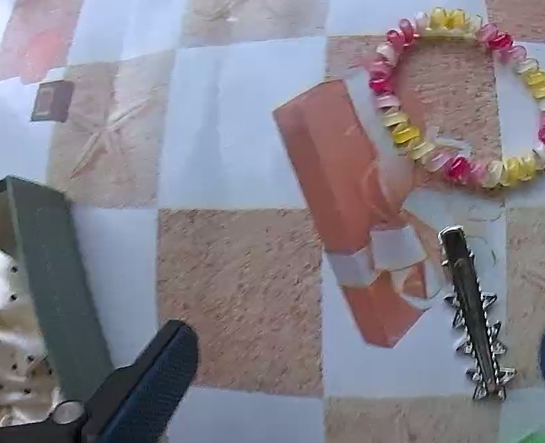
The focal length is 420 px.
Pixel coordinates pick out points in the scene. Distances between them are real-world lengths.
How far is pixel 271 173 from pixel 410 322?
0.233ft

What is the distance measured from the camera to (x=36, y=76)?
0.18 metres

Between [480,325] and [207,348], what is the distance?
9.7 cm

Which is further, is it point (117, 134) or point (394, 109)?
point (117, 134)

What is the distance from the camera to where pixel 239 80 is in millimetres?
155

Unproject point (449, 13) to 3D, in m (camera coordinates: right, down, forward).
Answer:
(0.063, -0.078, 0.131)

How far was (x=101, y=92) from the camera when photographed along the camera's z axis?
0.17m

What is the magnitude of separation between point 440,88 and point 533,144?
41mm

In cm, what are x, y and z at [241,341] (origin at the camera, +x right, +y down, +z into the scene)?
(-1.2, 4.3, 14.7)

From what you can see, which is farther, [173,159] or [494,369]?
[173,159]

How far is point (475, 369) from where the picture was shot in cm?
12.6

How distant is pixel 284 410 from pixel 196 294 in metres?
0.05

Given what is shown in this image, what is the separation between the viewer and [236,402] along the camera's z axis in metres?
0.14

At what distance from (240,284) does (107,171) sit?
74 millimetres

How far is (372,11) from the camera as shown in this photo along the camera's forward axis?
0.476 feet

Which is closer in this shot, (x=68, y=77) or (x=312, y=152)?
(x=312, y=152)

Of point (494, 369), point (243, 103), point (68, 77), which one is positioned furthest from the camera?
point (68, 77)

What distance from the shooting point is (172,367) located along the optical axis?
9.8cm

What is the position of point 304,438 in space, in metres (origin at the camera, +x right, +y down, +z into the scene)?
(0.008, 0.080, 0.139)

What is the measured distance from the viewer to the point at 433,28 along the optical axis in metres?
0.14

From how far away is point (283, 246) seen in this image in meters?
0.15

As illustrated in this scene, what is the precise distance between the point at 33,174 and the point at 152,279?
83 millimetres

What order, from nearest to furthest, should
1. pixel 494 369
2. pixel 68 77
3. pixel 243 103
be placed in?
pixel 494 369 → pixel 243 103 → pixel 68 77
